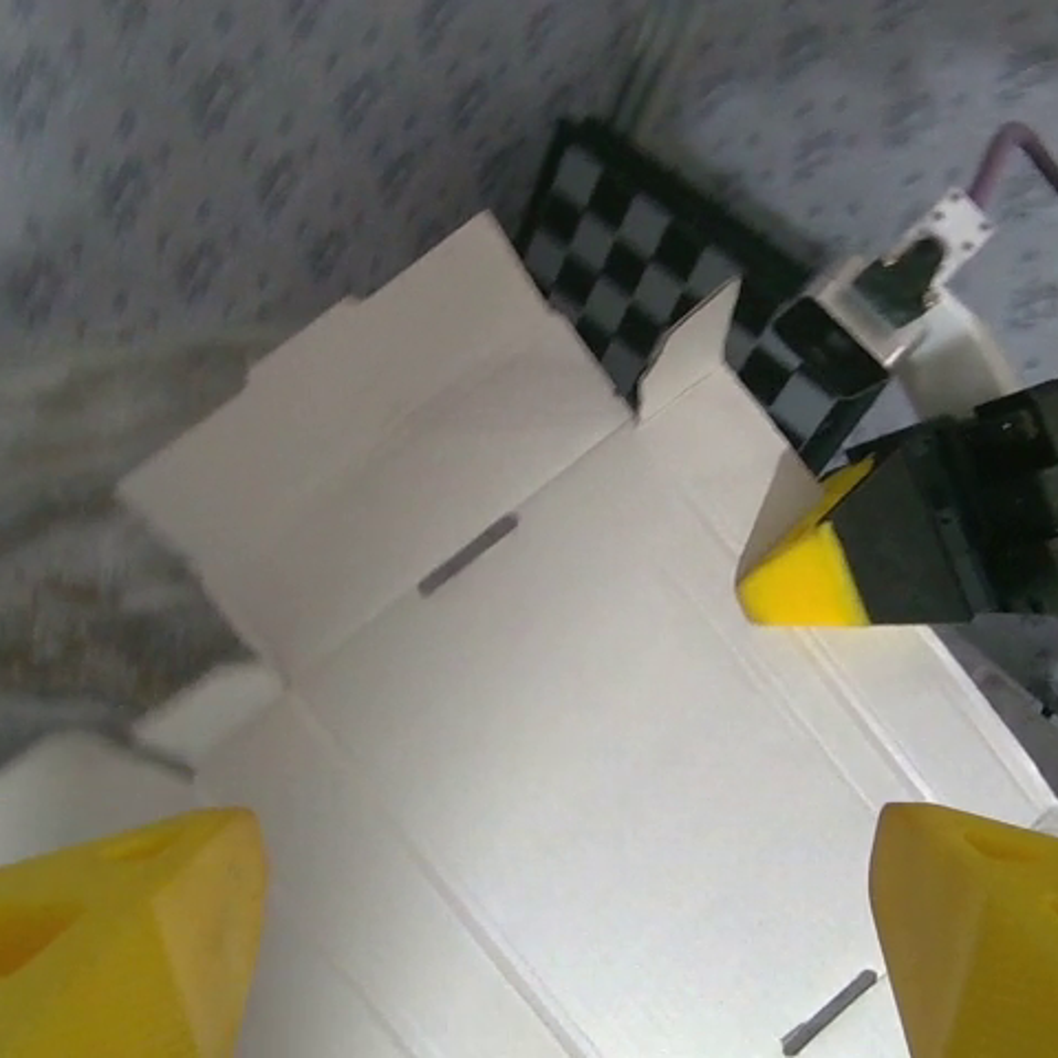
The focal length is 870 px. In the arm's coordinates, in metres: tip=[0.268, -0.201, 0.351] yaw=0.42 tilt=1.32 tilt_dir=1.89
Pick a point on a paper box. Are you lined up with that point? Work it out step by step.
Paper box: pixel (569, 803)
Where the gripper would land if lowered straight down: below the picture
Offset right in the picture ≈ 0.056 m
Offset up in the picture ≈ 0.102 m
Picture right, in the arm's axes = (cos(yaw), sin(yaw)) = (cos(0.42), sin(0.42)) = (0.913, 0.408)
Picture up, in the arm's axes = (-sin(yaw), cos(yaw)) = (-0.408, 0.913)
Move = offset right × picture right + offset up × picture up = 0.056 × (0.913, 0.408) + 0.102 × (-0.408, 0.913) = (0.010, 0.116) m
Target = tip + move = (0.268, -0.201) + (0.010, 0.116) = (0.278, -0.085) m
Length of the move = √(0.010² + 0.116²) = 0.116 m
Lined up (within 0.02 m)? 0.116 ≥ 0.02, so no
